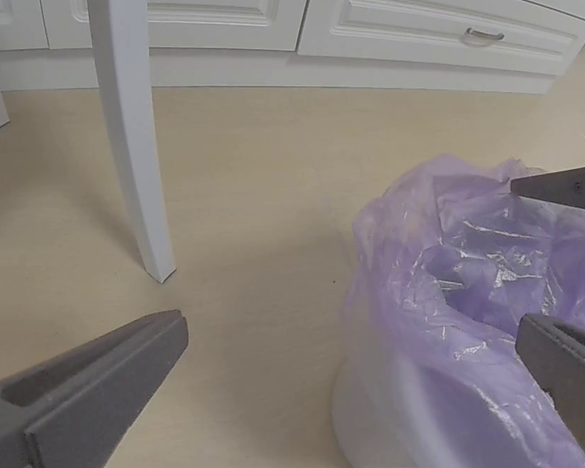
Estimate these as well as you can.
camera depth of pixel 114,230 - 44.4 cm
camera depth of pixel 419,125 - 66.6 cm
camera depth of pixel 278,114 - 61.1 cm
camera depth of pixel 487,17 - 56.9 cm
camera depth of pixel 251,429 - 35.8 cm
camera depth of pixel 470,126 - 69.4 cm
